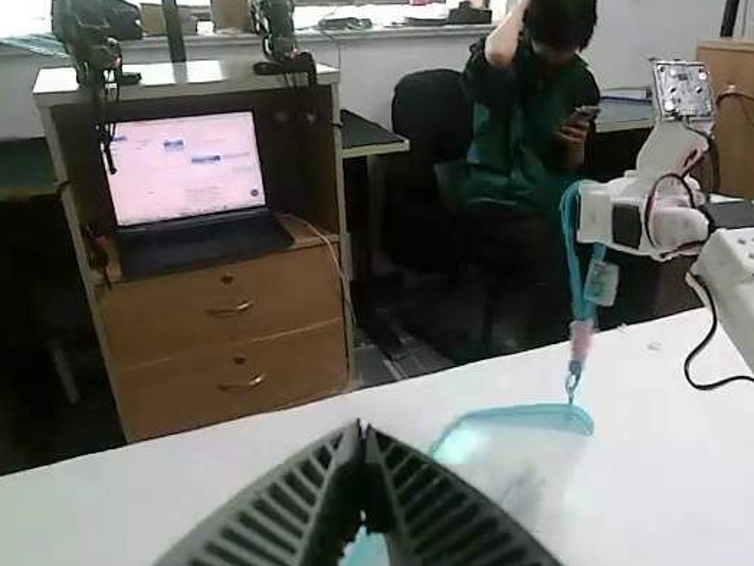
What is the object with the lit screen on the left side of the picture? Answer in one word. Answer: Laptop
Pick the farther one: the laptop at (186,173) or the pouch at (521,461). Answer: laptop
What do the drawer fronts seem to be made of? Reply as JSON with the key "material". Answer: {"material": "wood"}
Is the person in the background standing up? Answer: No, they're sitting.
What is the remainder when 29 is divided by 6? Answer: The remainder is 5.
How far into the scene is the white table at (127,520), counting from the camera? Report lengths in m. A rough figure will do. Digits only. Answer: 0.54
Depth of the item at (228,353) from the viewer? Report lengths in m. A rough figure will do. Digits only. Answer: 1.54
